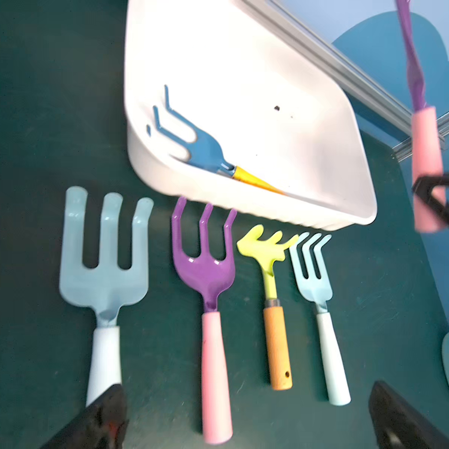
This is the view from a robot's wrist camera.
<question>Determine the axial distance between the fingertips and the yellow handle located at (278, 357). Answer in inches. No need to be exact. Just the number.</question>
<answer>5</answer>
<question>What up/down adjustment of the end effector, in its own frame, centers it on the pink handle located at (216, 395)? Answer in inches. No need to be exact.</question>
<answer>5 down</answer>
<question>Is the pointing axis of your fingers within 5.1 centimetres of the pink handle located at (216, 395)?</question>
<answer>no</answer>
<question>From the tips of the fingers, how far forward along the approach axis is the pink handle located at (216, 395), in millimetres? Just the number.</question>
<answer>72</answer>
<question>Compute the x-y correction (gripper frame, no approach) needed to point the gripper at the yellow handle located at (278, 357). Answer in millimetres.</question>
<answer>31 right and 133 down</answer>
